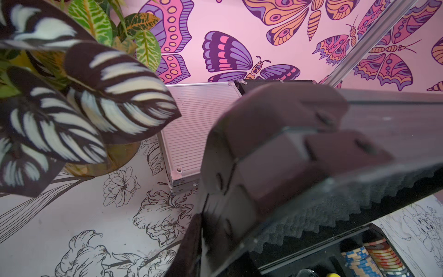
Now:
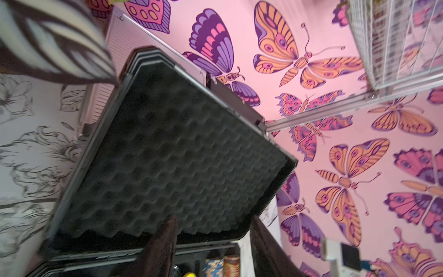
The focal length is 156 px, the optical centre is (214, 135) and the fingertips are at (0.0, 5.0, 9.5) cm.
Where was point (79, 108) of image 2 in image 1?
[162, 166]
